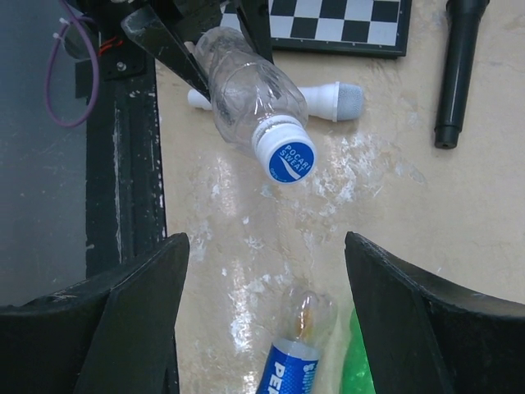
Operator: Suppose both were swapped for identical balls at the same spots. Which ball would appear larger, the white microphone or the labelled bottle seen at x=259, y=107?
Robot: the labelled bottle
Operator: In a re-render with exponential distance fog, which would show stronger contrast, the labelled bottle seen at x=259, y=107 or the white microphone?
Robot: the labelled bottle
